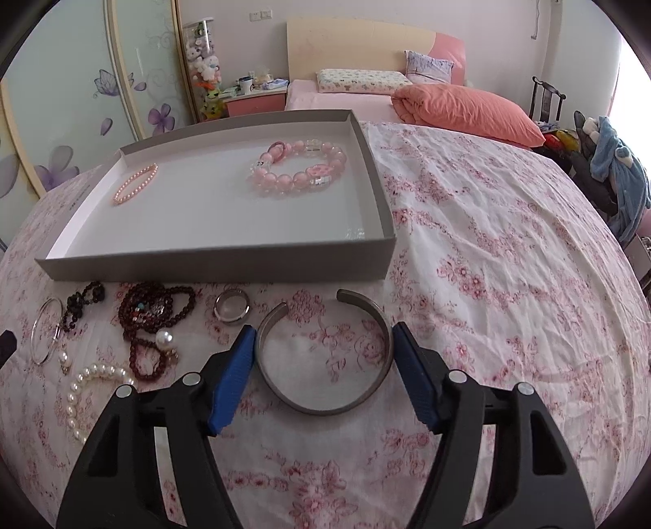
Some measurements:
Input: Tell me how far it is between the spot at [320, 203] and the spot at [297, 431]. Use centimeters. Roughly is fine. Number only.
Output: 15
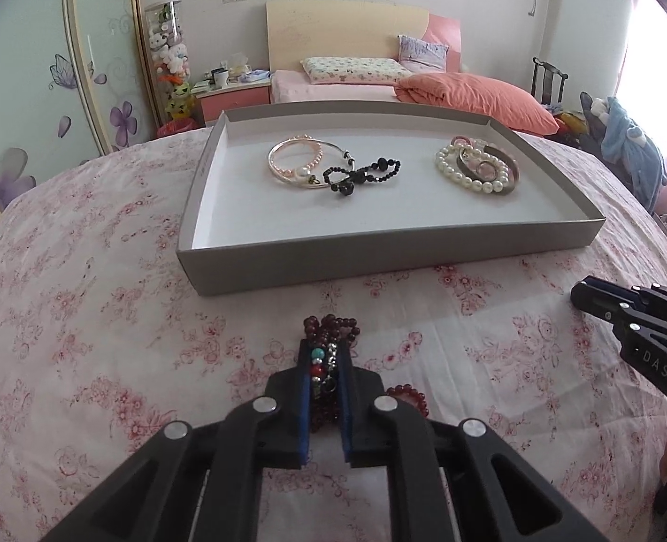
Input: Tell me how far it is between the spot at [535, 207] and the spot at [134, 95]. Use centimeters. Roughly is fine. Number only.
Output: 205
